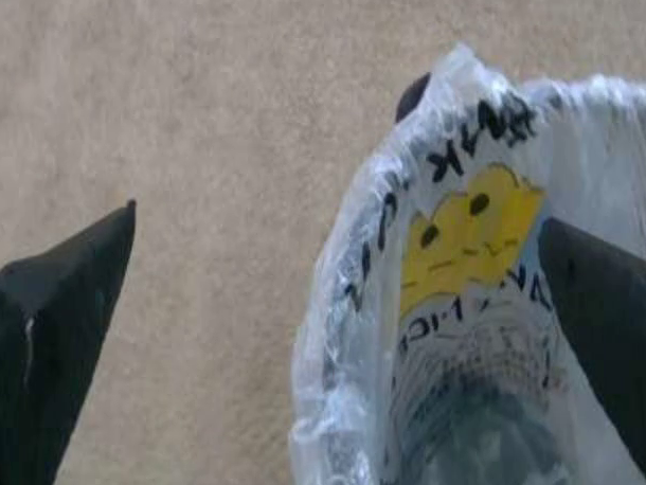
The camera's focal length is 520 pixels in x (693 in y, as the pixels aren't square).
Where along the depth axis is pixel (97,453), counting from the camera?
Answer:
0.421m
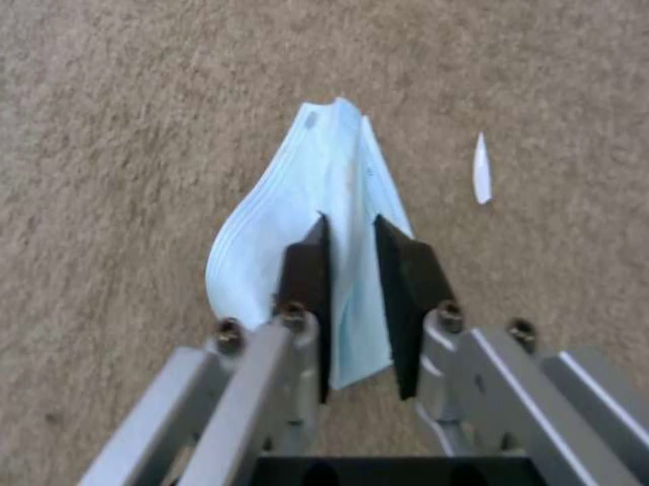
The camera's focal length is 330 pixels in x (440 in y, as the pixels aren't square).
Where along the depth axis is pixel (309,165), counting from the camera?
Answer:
0.154m
